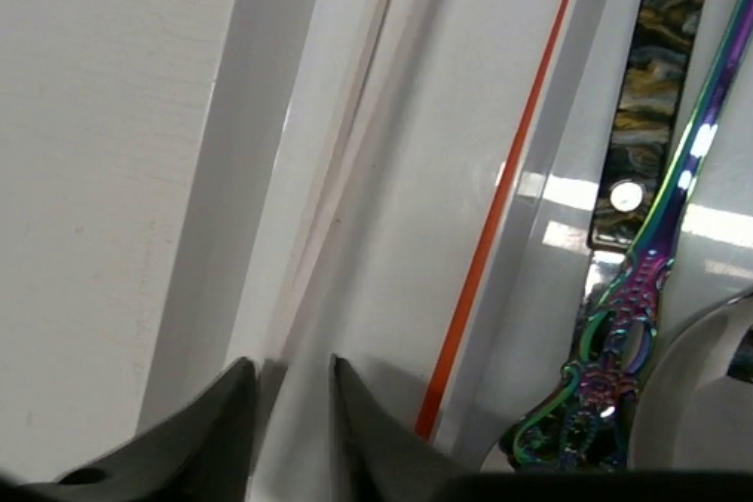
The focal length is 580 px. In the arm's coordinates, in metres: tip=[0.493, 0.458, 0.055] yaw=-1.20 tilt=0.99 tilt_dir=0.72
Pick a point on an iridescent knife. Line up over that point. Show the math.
Iridescent knife: at (577, 431)
Going straight down, the gripper lands at: (336, 365)
Error right in the picture ≈ 0.066 m
Error up in the picture ≈ -0.011 m
Picture right, in the arm's axes = (cos(yaw), sin(yaw)) = (cos(-1.20), sin(-1.20)) = (0.362, -0.932)
Picture up, in the arm's axes = (-sin(yaw), cos(yaw)) = (0.932, 0.362)
Move = error right * picture right + error up * picture up = 0.066 * (0.362, -0.932) + (-0.011) * (0.932, 0.362) = (0.014, -0.065) m
New position = tip + move = (0.493, 0.458) + (0.014, -0.065) = (0.507, 0.393) m
Length of the move = sqrt(0.014^2 + (-0.065)^2) = 0.066 m
Already lined up (within 0.02 m)? 0.066 >= 0.02, so no
